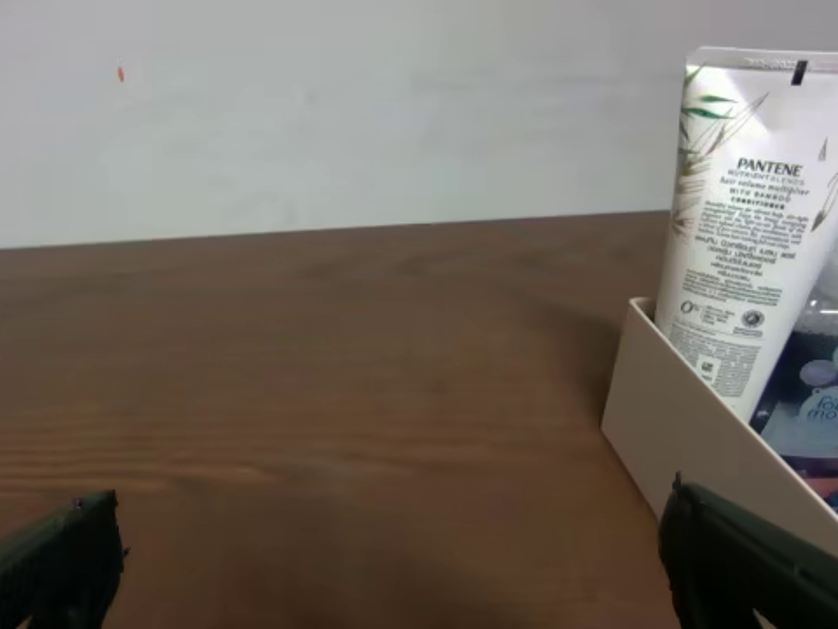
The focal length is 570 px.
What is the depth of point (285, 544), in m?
0.283
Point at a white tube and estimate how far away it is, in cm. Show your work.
Pixel: (791, 119)
Edges: (680, 154), (837, 238)
Apparent size = sqrt((837 - 680)^2 + (238 - 154)^2) = 178 px
Actual size: about 6.8 cm
Depth = focal length * actual size / apparent size = 570 * 6.8 / 178 = 21.8 cm
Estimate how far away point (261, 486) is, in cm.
31.5
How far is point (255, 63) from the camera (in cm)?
52.0
